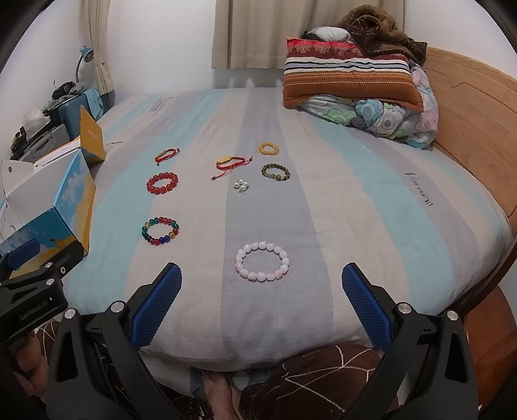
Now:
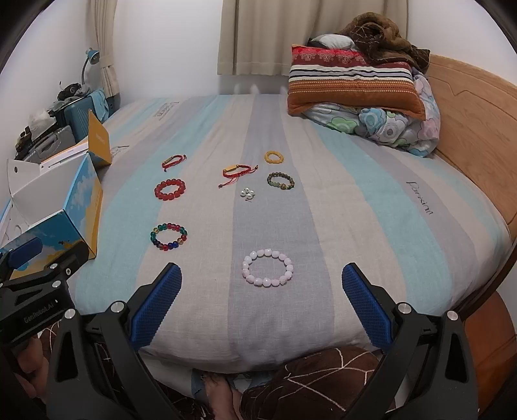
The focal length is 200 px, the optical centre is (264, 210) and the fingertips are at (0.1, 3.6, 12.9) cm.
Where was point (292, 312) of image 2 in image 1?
[289, 307]
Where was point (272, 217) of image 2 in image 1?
[267, 209]
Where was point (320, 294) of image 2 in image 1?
[318, 287]
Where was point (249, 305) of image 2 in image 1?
[243, 300]
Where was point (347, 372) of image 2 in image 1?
[347, 371]
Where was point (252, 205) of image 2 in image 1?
[246, 197]
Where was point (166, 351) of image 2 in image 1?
[159, 349]
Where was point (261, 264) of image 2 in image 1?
[256, 258]
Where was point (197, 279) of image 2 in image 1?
[189, 274]
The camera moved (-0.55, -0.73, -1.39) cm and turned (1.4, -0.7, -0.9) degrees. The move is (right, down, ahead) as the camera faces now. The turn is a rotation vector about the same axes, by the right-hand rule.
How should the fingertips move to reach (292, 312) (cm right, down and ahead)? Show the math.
In image 1: (289, 307)
Lens distortion: too large to triangulate
Depth by eye ≈ 24.2 cm
Right of the camera ≈ 3.8 cm
Down from the camera ≈ 13.8 cm
Offset = (right, down, depth) − fingertips = (3.8, 13.8, 24.2) − (0.1, 3.6, 12.9) = (3.7, 10.2, 11.3) cm
Between the fingers? no
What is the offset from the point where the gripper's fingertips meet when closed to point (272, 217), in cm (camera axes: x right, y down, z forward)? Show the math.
In image 1: (267, 209)
Lens distortion: small
With the camera's turn undone = (267, 209) rotated by (-1.4, 0.7, 0.9) degrees = (269, 214)
Parallax in x = 269 − 272 = -3 px, too small to triangulate
Depth by eye ≈ 36.4 cm
Right of the camera = (x − centre x) × depth / focal length = (272 − 264) × 36.4 / 200 = 1.5 cm
Down from the camera = (y − centre y) × depth / focal length = (217 − 210) × 36.4 / 200 = 1.3 cm
Offset = (right, down, depth) − fingertips = (1.5, 1.3, 36.4) − (0.1, 3.6, 12.9) = (1.4, -2.3, 23.5) cm
Between the fingers? no
